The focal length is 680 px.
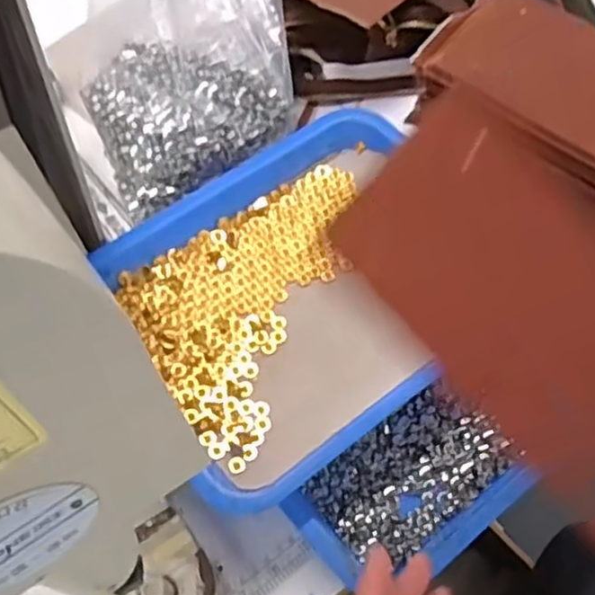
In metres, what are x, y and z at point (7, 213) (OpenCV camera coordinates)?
(-0.065, -0.018, 0.172)

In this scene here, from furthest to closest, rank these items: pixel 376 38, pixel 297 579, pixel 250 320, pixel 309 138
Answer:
pixel 376 38 → pixel 309 138 → pixel 250 320 → pixel 297 579

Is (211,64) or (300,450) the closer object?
(300,450)

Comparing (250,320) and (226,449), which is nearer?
(226,449)

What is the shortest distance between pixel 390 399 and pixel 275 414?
0.080 m

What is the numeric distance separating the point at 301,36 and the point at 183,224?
0.735ft

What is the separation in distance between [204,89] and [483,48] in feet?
0.711

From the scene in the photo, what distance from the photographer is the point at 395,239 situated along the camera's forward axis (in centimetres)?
31.3

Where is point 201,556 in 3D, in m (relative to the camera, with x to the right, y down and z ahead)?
(-0.058, 0.160, 0.408)

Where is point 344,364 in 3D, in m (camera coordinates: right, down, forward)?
(0.034, 0.048, 0.467)

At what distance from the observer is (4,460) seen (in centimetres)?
17.0

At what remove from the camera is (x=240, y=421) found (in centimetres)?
45.2

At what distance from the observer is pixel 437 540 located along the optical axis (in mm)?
408

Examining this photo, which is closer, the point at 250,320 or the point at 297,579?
the point at 297,579

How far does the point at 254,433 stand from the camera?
44.7 centimetres

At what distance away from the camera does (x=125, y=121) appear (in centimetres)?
56.9

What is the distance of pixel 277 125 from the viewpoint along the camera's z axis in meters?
0.581

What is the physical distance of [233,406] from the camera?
1.504ft

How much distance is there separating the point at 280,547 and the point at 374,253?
0.747 ft

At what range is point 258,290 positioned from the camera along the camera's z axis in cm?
50.4

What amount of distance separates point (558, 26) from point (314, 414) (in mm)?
353

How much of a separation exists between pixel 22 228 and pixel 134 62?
0.459m

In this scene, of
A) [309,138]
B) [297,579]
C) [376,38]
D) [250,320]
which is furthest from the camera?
[376,38]
